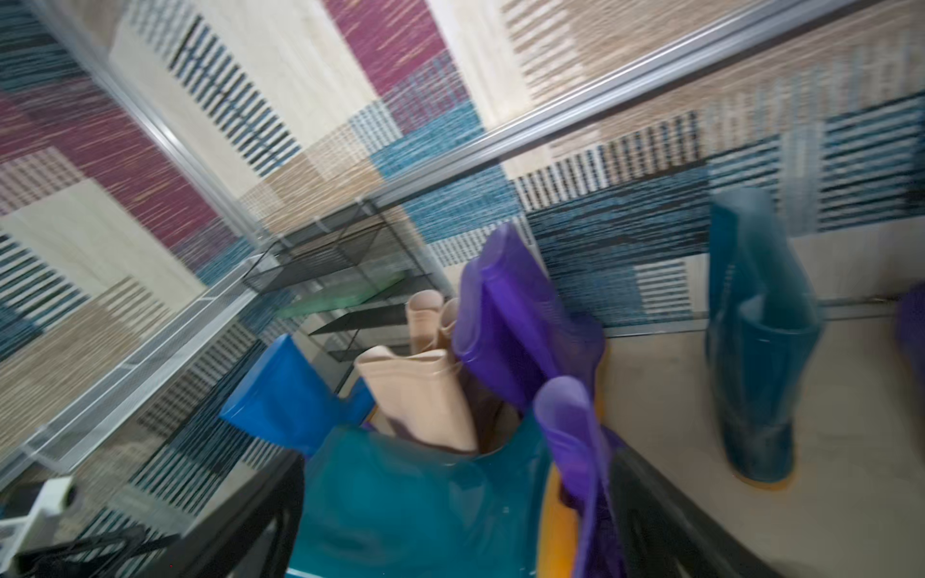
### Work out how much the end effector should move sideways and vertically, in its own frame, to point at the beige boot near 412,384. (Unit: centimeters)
Left 5.0 cm, down 15.3 cm

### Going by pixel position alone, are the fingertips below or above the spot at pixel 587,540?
Above

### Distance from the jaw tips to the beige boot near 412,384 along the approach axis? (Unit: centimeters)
20.4 cm

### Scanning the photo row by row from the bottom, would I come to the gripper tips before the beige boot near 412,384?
Yes

